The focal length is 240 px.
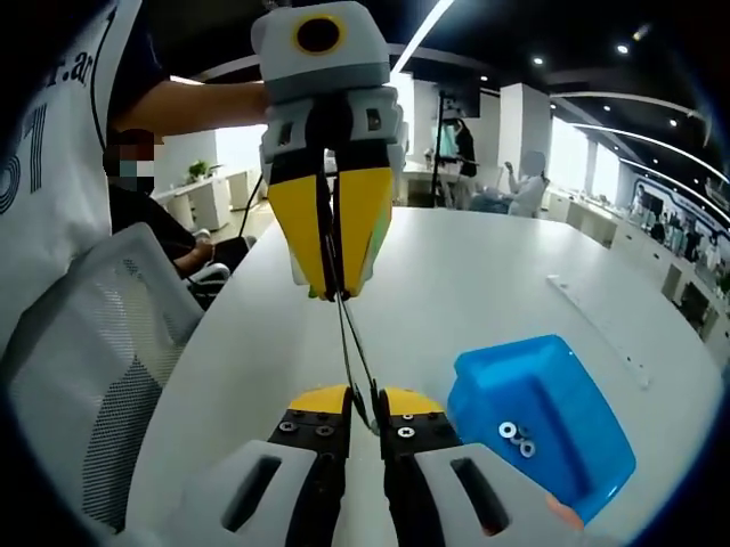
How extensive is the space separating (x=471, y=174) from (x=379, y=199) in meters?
2.513

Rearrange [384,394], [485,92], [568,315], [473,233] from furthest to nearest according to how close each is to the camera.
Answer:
[485,92]
[473,233]
[568,315]
[384,394]

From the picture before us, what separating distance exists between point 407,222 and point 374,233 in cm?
55.1

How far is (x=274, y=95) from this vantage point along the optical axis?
0.110 metres

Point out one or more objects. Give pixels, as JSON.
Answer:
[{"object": "thin tweezers", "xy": [346, 357]}]

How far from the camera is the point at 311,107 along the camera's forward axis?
111 mm

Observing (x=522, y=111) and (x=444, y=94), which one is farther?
(x=522, y=111)

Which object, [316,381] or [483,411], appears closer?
[483,411]

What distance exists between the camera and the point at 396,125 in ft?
0.326

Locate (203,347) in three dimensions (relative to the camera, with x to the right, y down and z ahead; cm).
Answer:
(-18.9, 8.0, 22.3)

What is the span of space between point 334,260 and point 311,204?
23mm

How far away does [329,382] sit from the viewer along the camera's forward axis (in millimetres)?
202

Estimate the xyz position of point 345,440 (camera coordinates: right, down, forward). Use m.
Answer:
(-0.008, 0.055, 0.067)

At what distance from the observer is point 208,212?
2.574m

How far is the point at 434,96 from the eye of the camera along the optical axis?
4.851ft

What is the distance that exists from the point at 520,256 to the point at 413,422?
0.503 metres

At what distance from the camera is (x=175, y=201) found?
82.27 inches

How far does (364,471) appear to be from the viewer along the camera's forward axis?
0.131m
